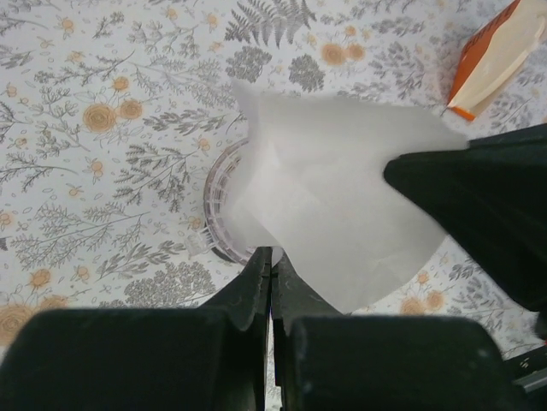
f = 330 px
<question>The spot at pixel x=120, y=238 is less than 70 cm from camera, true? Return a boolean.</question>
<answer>True</answer>
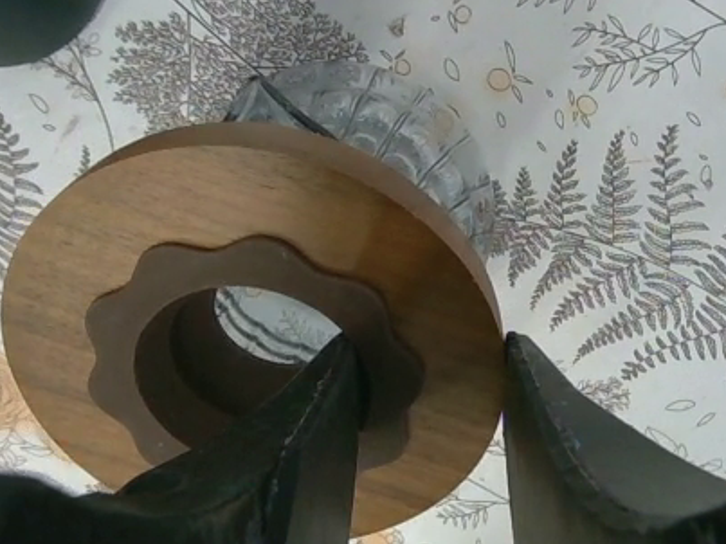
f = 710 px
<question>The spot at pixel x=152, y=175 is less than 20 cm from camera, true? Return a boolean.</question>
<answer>True</answer>
